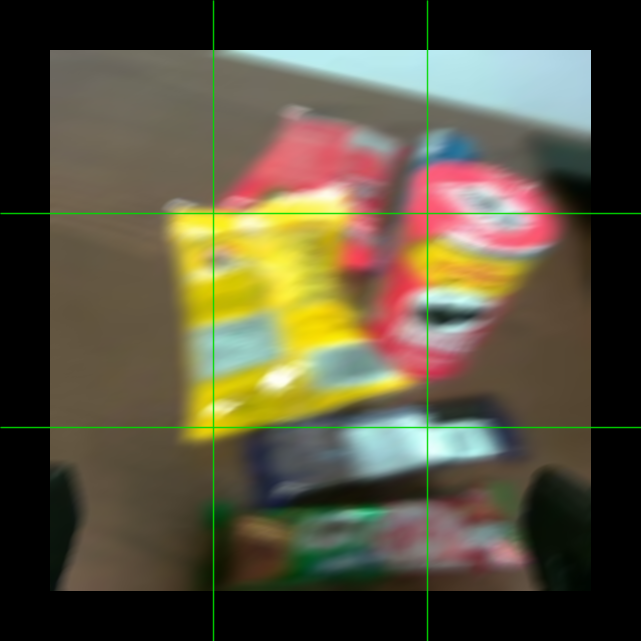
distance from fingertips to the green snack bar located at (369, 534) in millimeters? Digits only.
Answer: 123
